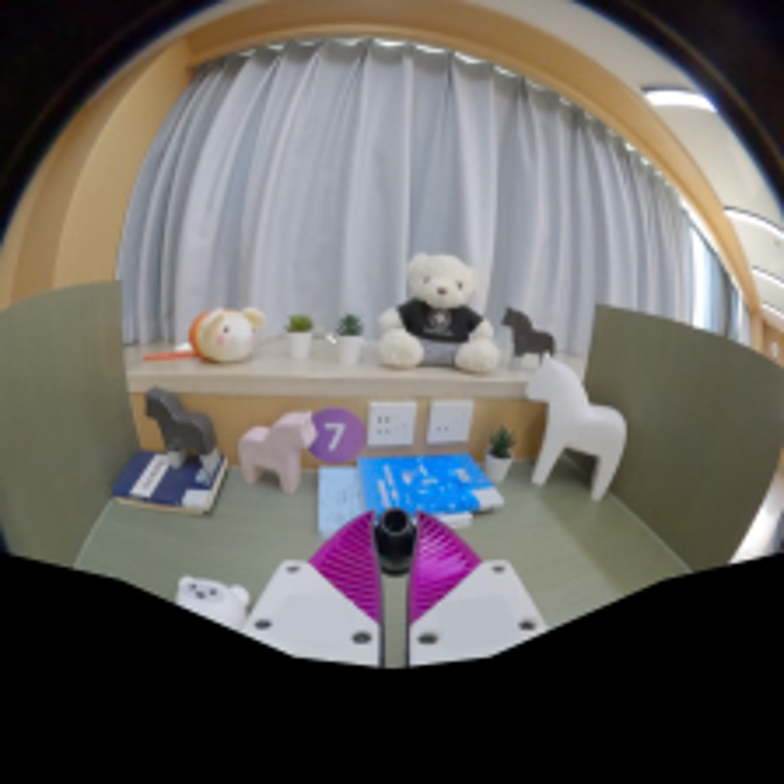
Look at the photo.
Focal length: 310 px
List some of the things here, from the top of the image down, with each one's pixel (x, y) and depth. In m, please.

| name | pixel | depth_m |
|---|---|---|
| round plush toy | [435, 327] | 0.611 |
| green potted plant | [299, 327] | 0.619 |
| green potted plant | [348, 330] | 0.597 |
| round plush toy | [222, 334] | 0.511 |
| dark gray horse figurine | [526, 341] | 0.655 |
| white wall socket | [449, 418] | 0.591 |
| white wall socket | [386, 421] | 0.567 |
| white horse figurine | [600, 432] | 0.476 |
| purple number sign | [341, 432] | 0.561 |
| dark gray horse figurine | [183, 432] | 0.436 |
| green potted plant | [502, 442] | 0.578 |
| pink horse figurine | [278, 446] | 0.470 |
| blue book | [148, 481] | 0.402 |
| blue book | [453, 484] | 0.525 |
| white bear figurine | [204, 596] | 0.214 |

